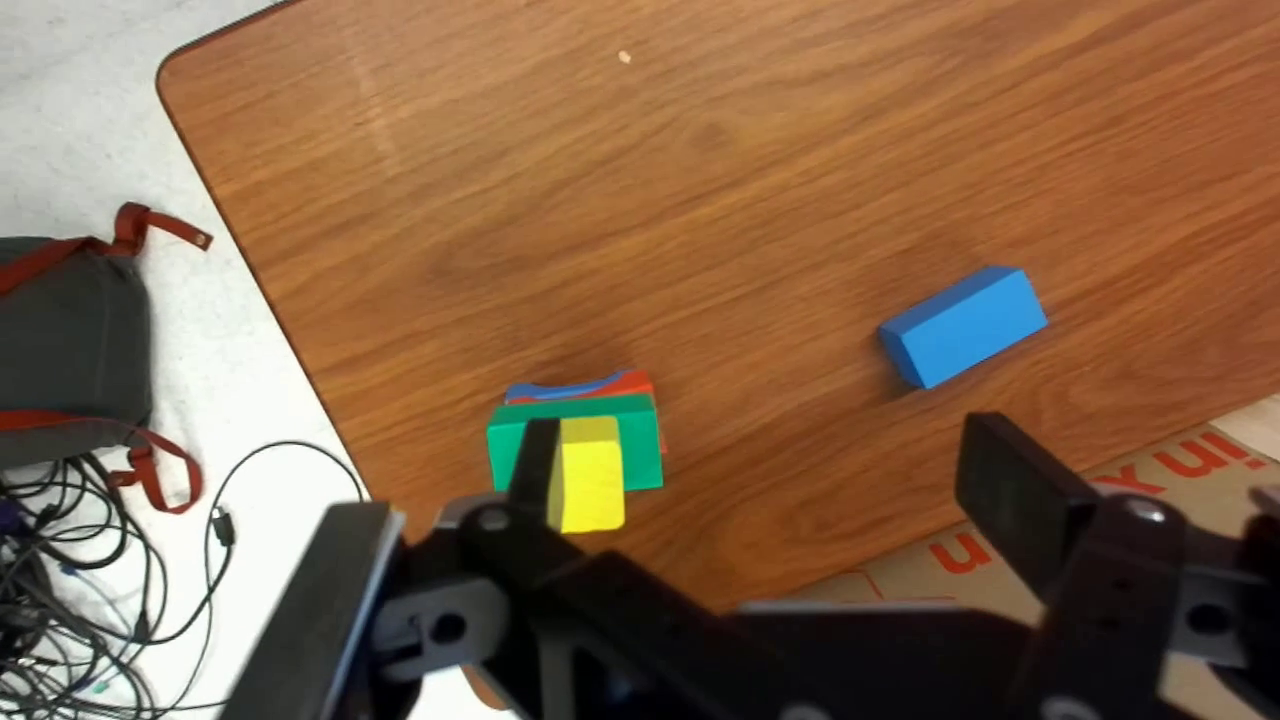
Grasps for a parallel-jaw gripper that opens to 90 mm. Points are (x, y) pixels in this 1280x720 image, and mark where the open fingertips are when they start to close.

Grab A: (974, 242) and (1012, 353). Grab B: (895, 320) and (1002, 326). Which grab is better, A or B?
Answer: A

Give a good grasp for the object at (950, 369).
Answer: [[919, 251], [971, 395]]

